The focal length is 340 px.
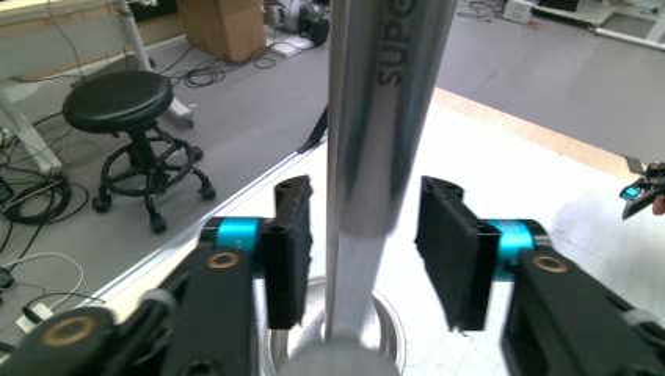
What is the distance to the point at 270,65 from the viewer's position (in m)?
2.13

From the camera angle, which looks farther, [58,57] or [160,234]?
[58,57]

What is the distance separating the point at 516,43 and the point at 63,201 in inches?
115.54

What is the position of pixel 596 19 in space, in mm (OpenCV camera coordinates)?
(2158, -1379, 2763)

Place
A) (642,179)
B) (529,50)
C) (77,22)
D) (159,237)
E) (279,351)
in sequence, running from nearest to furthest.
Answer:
(279,351) → (642,179) → (159,237) → (77,22) → (529,50)

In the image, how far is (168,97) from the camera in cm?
107.0

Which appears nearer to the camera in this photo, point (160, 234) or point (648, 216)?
point (648, 216)

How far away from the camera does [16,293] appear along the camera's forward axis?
1.05 metres

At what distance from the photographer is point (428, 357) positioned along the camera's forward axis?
34.6 centimetres

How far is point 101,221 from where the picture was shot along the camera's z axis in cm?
125.0

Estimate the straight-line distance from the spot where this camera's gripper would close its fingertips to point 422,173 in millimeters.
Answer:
452

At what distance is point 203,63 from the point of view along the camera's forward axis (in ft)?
6.92

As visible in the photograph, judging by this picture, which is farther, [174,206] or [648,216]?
[174,206]

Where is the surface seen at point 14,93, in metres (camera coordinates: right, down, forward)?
(-1.721, -0.514, 1.832)

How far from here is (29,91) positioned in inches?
72.79

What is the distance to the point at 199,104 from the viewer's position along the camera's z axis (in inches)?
70.79

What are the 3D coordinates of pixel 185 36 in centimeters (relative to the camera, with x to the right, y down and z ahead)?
(-99.3, -102.3, 228.7)

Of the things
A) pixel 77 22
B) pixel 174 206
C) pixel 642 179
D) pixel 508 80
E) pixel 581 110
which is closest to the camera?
pixel 642 179

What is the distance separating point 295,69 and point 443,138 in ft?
5.51

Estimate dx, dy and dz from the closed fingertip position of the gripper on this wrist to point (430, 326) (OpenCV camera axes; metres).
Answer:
(0.097, 0.144, 0.256)

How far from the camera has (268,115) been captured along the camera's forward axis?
1.75 meters

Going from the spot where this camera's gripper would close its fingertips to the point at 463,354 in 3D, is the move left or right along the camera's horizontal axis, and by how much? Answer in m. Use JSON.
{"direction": "right", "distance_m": 0.126}

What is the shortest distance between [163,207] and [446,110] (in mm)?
1099

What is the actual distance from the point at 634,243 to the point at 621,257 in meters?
0.04

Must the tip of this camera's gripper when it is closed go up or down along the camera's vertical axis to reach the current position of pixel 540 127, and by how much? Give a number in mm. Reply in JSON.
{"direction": "up", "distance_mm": 126}

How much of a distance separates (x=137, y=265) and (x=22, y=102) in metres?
1.36

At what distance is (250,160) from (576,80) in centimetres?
209.1
